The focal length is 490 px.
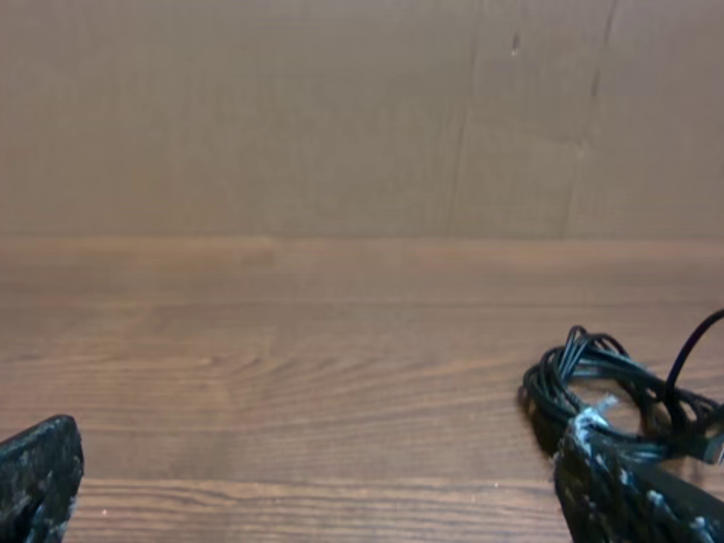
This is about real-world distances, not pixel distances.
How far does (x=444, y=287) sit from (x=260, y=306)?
190 mm

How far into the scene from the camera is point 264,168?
58.2 cm

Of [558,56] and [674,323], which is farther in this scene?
[558,56]

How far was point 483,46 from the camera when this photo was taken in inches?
21.31

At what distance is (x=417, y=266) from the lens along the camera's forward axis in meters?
0.558

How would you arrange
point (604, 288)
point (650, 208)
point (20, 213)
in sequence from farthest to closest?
point (650, 208) > point (20, 213) > point (604, 288)

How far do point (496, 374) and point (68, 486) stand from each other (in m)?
0.351

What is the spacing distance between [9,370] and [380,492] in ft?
1.018

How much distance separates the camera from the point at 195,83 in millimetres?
535

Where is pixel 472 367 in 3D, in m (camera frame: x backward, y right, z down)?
(-0.403, 0.089, 0.077)

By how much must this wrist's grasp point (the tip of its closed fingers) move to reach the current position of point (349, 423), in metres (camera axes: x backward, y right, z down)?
(-0.249, -0.002, 0.072)

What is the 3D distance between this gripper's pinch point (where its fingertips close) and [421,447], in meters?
0.251

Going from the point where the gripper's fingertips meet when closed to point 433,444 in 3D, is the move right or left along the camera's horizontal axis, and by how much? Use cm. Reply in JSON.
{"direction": "right", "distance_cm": 5.5}

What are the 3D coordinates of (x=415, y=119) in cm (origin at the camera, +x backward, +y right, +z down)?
(-57.0, 6.1, -17.4)

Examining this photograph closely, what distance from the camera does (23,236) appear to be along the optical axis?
60.1 centimetres

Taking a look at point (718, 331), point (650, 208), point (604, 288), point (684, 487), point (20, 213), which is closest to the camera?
point (684, 487)

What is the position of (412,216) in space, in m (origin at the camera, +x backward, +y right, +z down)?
(-0.621, 0.062, -0.069)

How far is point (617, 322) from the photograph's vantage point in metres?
0.470

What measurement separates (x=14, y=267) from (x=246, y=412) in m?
0.372

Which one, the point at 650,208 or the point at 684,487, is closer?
the point at 684,487

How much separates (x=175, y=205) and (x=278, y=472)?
0.402 meters

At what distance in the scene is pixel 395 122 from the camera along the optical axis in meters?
0.570

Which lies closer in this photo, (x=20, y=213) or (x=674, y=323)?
(x=674, y=323)

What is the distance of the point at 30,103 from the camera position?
0.531m

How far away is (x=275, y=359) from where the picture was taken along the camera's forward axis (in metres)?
0.401

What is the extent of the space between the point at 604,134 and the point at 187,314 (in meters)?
0.511

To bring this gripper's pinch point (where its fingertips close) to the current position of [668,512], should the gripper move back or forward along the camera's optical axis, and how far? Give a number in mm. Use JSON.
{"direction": "back", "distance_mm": 26}
